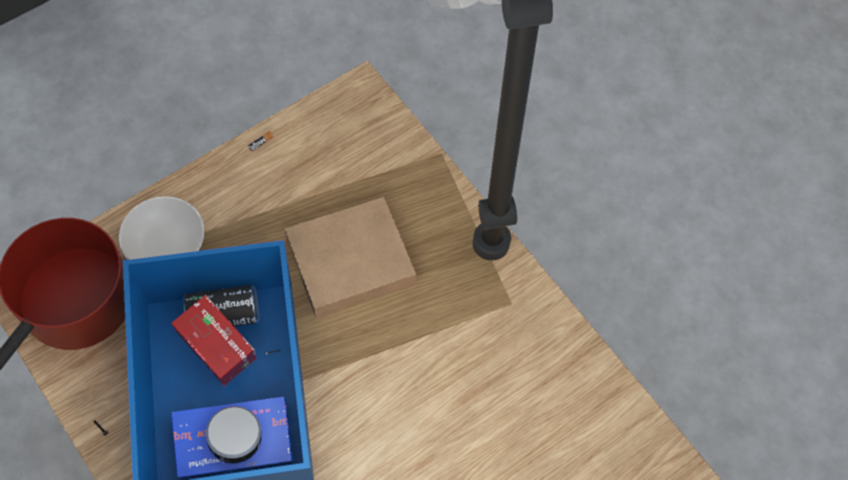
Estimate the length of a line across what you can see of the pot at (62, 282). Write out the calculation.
Actual size: about 22.4 cm
Endpoints: (62, 217), (62, 349)
Size in the image = 349 - 217 = 132 px
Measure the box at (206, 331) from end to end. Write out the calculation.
Actual size: about 12.9 cm
Endpoints: (187, 310), (241, 370)
Size in the image = sqrt((241 - 187)^2 + (370 - 310)^2) = 81 px
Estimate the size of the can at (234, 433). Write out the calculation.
Actual size: about 8.9 cm
Endpoints: (234, 406), (234, 463)
Size in the image = 463 - 406 = 57 px
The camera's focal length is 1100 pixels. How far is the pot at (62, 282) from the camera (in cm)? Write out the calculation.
Depth = focal length * actual size / size in the image = 1100 * 22.4 / 132 = 186.7 cm
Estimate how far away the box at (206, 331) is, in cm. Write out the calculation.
Depth = focal length * actual size / size in the image = 1100 * 12.9 / 81 = 175.2 cm
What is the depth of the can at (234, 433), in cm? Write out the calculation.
Depth = focal length * actual size / size in the image = 1100 * 8.9 / 57 = 171.8 cm
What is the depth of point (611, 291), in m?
2.657
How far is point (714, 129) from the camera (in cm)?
286.8
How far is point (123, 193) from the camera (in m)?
2.725
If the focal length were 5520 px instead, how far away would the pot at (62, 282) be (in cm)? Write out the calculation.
Depth = focal length * actual size / size in the image = 5520 * 22.4 / 132 = 936.7 cm
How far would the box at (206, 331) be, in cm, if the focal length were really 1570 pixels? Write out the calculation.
Depth = focal length * actual size / size in the image = 1570 * 12.9 / 81 = 250.0 cm
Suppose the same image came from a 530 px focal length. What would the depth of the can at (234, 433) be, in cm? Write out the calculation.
Depth = focal length * actual size / size in the image = 530 * 8.9 / 57 = 82.8 cm
